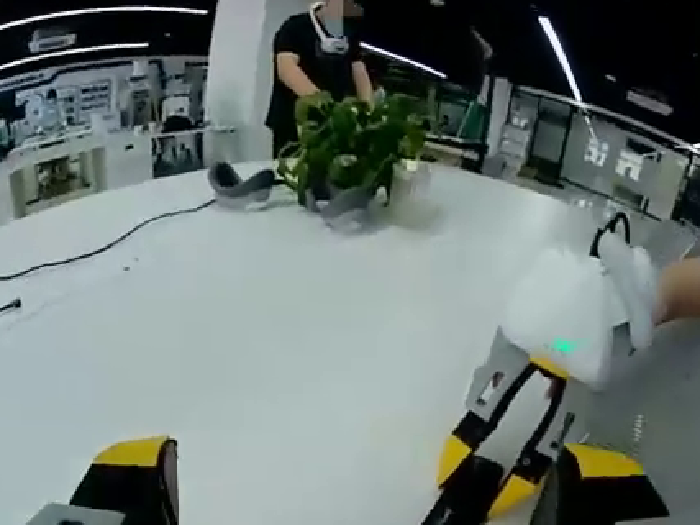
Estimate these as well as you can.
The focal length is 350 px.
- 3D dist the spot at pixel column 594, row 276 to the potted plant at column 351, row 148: 0.644 m
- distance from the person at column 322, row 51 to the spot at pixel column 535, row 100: 5.514 m
